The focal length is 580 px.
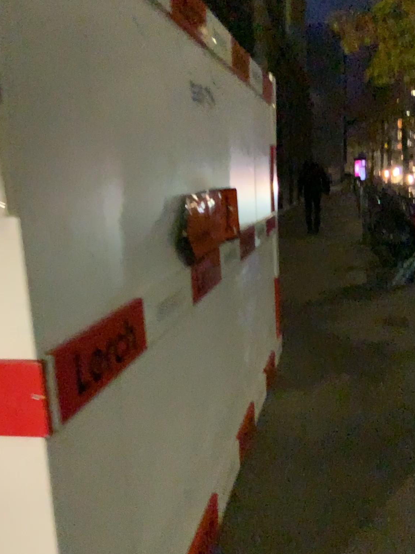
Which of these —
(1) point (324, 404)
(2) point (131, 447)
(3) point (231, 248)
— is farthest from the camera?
(1) point (324, 404)

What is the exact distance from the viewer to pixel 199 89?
2351mm

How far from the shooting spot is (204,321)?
8.13 ft

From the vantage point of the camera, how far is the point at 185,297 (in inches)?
82.8

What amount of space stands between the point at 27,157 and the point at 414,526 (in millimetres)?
2167

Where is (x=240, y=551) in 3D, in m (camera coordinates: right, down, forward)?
(0.13, 1.07, 2.23)

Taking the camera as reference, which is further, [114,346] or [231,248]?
[231,248]

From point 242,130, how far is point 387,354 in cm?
230

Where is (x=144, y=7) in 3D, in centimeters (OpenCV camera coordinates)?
(-18, -79, 171)

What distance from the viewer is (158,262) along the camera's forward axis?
5.96ft

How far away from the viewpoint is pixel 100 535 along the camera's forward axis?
4.60ft

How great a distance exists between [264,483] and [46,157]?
214cm

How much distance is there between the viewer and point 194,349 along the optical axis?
2.24 m

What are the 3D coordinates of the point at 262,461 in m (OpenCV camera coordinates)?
(0.28, 0.95, 2.97)

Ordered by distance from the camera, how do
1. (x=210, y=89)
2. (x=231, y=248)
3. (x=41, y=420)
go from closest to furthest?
(x=41, y=420), (x=210, y=89), (x=231, y=248)

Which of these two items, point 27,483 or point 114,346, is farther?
point 114,346

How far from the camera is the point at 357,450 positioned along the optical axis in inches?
118

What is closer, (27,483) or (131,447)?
(27,483)

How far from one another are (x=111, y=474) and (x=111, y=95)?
3.13 feet

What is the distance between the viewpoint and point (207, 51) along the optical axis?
247 cm

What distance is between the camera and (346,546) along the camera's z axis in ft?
7.36

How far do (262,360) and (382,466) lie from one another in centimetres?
176

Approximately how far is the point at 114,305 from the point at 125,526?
58 cm
